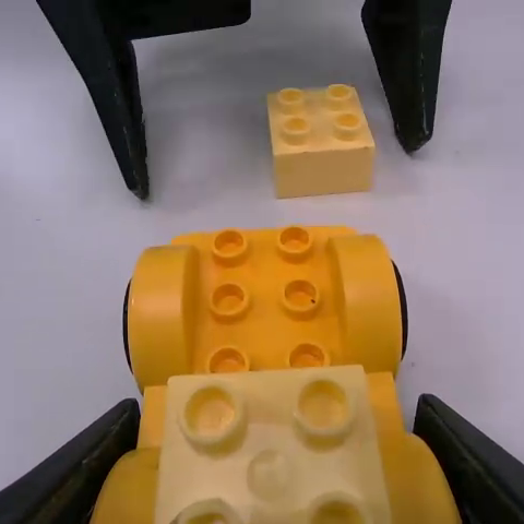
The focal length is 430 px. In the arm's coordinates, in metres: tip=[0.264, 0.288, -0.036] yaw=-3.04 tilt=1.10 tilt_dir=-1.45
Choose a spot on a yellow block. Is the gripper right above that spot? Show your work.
Yellow block: pixel (224, 300)
Where the gripper would land: (280, 424)
Error right in the image ≈ -0.012 m
Error up in the image ≈ 0.022 m
Image right, in the arm's axes = (cos(yaw), sin(yaw)) = (cos(-3.04), sin(-3.04)) = (-0.995, -0.101)
Image up, in the arm's axes = (-sin(yaw), cos(yaw)) = (0.101, -0.995)
Move = error right * image right + error up * image up = -0.012 * (-0.995, -0.101) + 0.022 * (0.101, -0.995) = (0.014, -0.021) m
New position = tip + move = (0.264, 0.288) + (0.014, -0.021) = (0.278, 0.267) m
Distance to move = sqrt(0.014^2 + (-0.021)^2) = 0.025 m
Lined up (within 0.02 m)? 0.025 >= 0.02, so no
